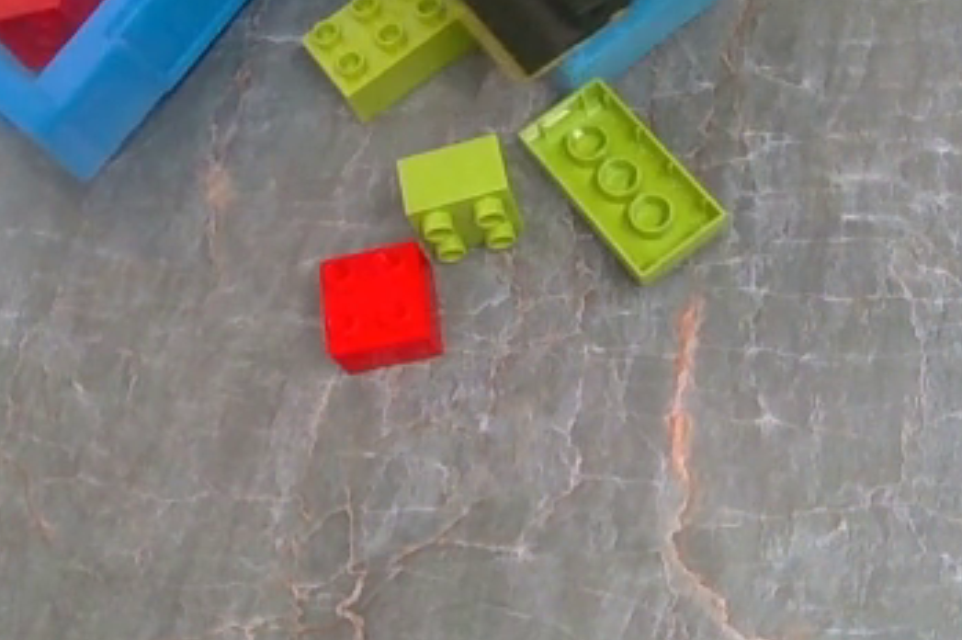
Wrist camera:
If a robot misplaced the small green brick at pixel <646, 205> onto the red lego at pixel <376, 293>'s location, which direction in the image fixes it, left or right?
right
A cursor meant for the small green brick at pixel <646, 205> was placed on the red lego at pixel <376, 293> by mistake. Which direction, as seen in this photo, corrects it: right or left?
right
